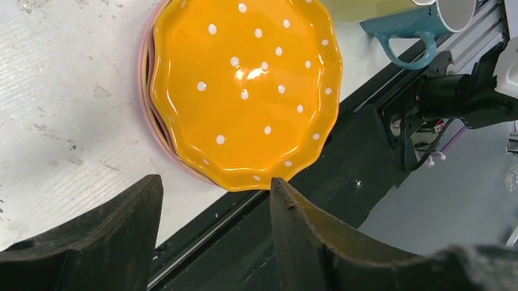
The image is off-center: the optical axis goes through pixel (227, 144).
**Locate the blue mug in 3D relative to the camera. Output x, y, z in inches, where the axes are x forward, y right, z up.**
[13.7, 8.7, 5.0]

